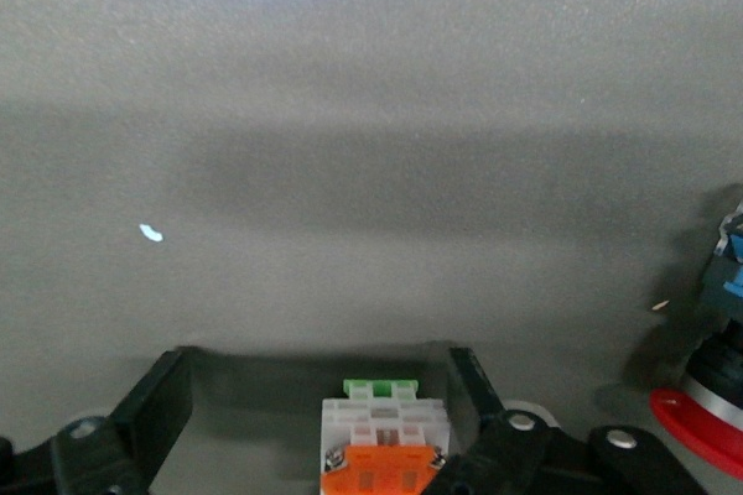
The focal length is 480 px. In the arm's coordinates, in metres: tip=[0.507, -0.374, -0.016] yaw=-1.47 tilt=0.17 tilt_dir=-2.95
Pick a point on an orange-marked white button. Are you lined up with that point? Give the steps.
Orange-marked white button: at (380, 460)
Spot straight below the gripper: (320, 384)
Error right in the picture ≈ 0.017 m
Error up in the picture ≈ 0.000 m
Picture right, in the arm's axes = (cos(yaw), sin(yaw)) = (cos(-1.47), sin(-1.47)) = (0.101, -0.995)
Picture up, in the arm's axes = (-sin(yaw), cos(yaw)) = (0.995, 0.101)
Move = error right × picture right + error up × picture up = 0.017 × (0.101, -0.995) + 0.000 × (0.995, 0.101) = (0.002, -0.017) m
New position = tip + move = (0.507, -0.374) + (0.002, -0.017) = (0.509, -0.391) m
Distance to move = √(0.002² + (-0.017)²) = 0.017 m
Lined up (within 0.02 m)? 0.017 < 0.02, so yes
